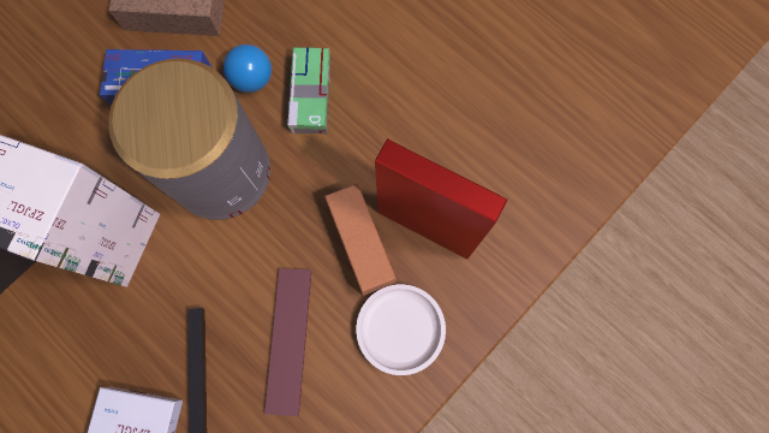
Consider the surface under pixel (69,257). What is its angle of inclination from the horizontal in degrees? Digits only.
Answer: 90
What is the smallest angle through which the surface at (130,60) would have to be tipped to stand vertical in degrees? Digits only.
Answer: 90
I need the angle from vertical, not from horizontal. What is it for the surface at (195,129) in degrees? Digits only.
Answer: 90
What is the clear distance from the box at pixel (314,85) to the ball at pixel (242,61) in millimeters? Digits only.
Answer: 15
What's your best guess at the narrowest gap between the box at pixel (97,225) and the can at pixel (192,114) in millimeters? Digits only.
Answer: 17
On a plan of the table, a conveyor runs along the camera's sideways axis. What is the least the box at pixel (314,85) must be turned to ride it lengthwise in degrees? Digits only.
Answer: 89
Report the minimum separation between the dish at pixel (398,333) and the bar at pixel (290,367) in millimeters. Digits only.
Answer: 36
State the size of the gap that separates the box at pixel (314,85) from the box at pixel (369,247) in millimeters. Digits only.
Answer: 52
